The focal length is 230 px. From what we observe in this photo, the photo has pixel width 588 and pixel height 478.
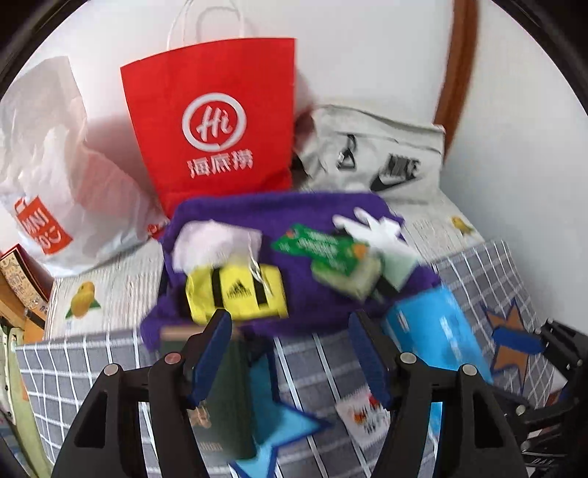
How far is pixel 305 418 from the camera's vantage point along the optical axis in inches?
7.23

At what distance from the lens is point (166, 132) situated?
23.7 centimetres

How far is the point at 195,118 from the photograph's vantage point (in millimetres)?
237

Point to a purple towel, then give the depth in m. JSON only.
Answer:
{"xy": [312, 217], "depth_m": 0.357}

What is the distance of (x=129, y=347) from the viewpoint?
0.198 meters

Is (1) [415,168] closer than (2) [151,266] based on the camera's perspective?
No

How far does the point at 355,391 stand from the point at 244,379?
0.408ft

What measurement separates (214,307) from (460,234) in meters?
0.467

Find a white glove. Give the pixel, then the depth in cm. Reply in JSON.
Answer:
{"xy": [375, 229], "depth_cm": 30.8}

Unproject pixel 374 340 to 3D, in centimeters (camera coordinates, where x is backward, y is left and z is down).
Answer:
(-8.2, -3.4, 3.4)

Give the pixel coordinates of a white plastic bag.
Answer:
(52, 165)

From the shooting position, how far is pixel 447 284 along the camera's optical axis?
0.287 meters

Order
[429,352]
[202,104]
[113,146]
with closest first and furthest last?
[429,352] < [202,104] < [113,146]

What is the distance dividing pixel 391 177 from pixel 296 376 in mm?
352

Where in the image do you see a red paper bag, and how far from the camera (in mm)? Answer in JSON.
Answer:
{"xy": [217, 121], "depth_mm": 250}

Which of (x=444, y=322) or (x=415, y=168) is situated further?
(x=415, y=168)

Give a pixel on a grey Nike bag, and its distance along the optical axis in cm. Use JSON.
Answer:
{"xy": [375, 161], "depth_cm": 34.4}

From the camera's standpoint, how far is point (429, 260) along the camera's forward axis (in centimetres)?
32.5

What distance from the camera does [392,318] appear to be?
22.3cm

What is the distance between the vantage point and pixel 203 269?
24.0 centimetres

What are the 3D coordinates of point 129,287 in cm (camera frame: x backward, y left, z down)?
(-26.4, 23.2, 4.6)

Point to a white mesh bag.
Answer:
[213,242]

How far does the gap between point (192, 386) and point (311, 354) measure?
189mm
